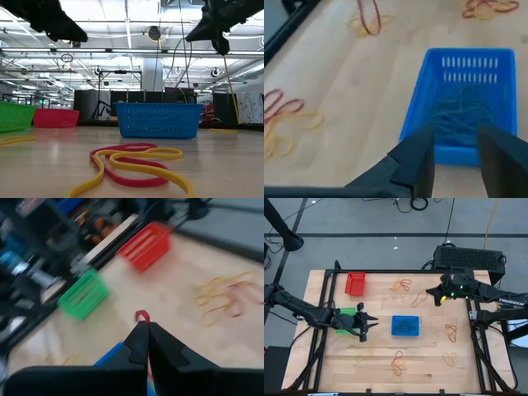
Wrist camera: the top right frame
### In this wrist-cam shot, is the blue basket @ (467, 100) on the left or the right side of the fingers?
right

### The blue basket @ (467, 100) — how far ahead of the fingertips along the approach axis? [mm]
227

